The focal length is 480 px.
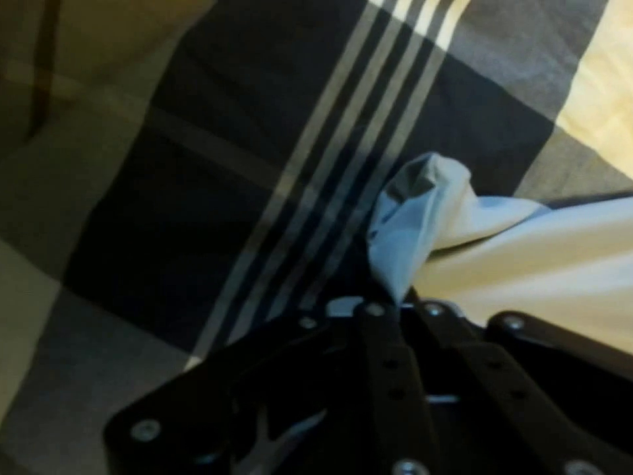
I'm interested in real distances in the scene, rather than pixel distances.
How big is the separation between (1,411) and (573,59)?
28.7 centimetres

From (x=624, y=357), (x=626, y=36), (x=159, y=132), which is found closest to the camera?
(x=624, y=357)

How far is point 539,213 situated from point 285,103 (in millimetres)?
116

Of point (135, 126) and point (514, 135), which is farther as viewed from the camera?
point (514, 135)

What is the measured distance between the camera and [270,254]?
192mm

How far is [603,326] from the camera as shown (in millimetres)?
216

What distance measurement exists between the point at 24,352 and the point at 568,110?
0.839ft

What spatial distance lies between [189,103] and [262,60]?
0.108ft

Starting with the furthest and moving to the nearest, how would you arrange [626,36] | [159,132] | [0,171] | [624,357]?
[626,36]
[0,171]
[159,132]
[624,357]

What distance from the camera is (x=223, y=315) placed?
0.19m

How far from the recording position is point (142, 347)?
0.624 feet

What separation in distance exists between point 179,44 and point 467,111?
121 mm

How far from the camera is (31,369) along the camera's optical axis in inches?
7.52

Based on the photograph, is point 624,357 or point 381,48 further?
point 381,48

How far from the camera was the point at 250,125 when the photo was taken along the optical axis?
7.36 inches

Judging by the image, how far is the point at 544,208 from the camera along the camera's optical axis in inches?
8.34

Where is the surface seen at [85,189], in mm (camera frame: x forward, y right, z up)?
(190, -94, 19)

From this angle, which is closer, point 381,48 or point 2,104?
point 381,48

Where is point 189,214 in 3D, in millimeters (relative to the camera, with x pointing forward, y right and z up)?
(187, -50, 9)

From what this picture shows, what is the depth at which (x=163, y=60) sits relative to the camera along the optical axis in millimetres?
189

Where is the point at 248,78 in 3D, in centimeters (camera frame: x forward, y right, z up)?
(18.6, -2.6, 6.2)

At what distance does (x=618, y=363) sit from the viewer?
109 mm

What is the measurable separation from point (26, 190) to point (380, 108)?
5.93 inches
